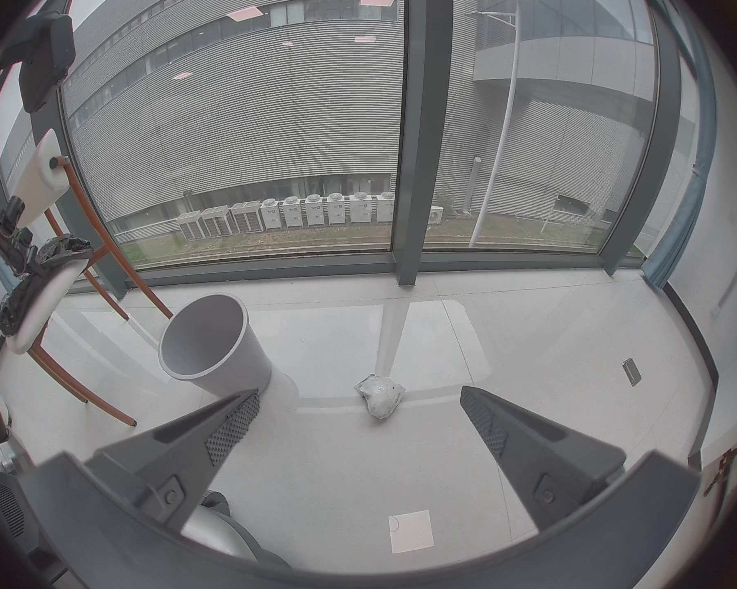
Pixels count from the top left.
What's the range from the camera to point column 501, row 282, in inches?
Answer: 33.9 inches.
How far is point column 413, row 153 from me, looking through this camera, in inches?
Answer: 20.0 inches.
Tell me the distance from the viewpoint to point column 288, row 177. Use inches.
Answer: 25.5 inches.
